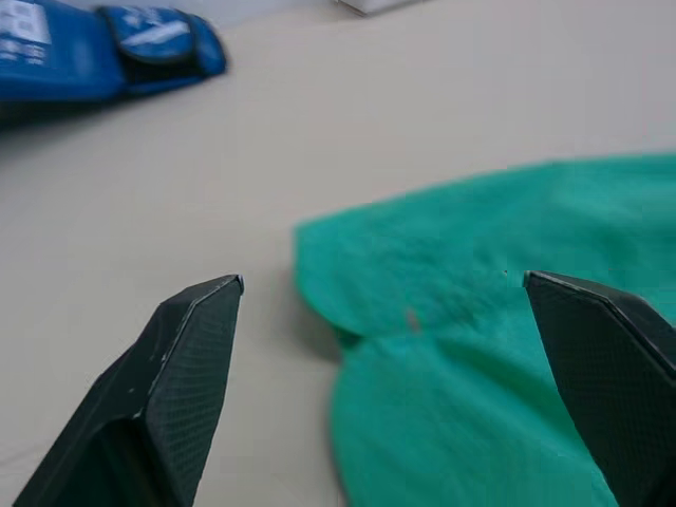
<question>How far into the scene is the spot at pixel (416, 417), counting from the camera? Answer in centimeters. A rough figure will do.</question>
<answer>15 centimeters, roughly.</answer>
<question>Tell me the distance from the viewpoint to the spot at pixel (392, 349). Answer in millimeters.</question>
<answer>175 millimeters, roughly.</answer>
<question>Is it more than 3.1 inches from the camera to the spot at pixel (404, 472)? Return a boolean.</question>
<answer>true</answer>
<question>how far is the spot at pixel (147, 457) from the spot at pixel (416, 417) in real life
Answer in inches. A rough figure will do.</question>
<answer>5 inches or so.</answer>
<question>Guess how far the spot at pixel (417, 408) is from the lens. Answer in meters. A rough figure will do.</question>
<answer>It's about 0.16 meters away.</answer>
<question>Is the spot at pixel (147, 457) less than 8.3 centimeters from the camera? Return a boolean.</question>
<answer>true</answer>
